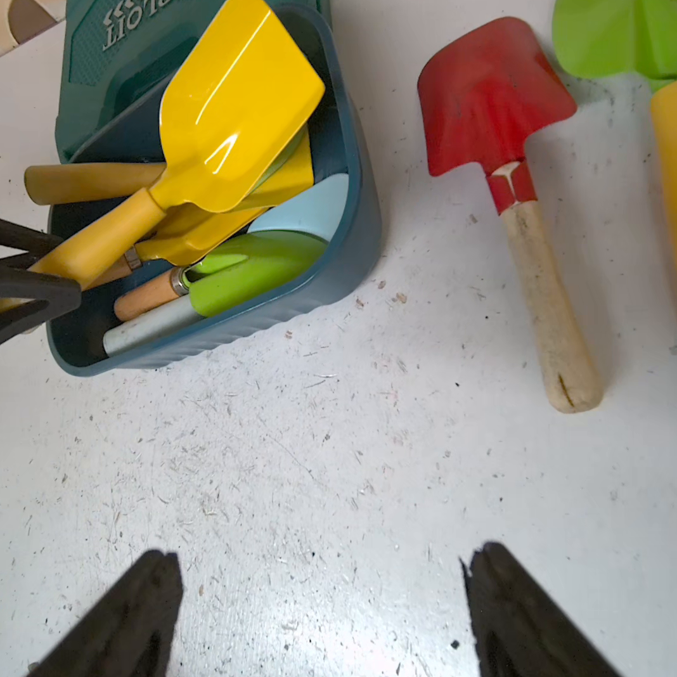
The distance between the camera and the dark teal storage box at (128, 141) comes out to 305 millimeters.
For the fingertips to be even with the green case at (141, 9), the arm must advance 325 millimeters.
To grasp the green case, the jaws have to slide left.
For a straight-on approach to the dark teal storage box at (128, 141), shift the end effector 136 millimeters left and 66 millimeters up.
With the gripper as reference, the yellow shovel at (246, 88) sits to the left.
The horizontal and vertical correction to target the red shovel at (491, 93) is 86 millimeters right and 92 millimeters up.
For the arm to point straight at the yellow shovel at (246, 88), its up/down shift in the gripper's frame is 95 millimeters up.
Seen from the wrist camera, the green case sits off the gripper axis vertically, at 148 millimeters up.
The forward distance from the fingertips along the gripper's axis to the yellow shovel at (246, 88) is 186 millimeters.
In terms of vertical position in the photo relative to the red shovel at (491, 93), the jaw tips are further down.
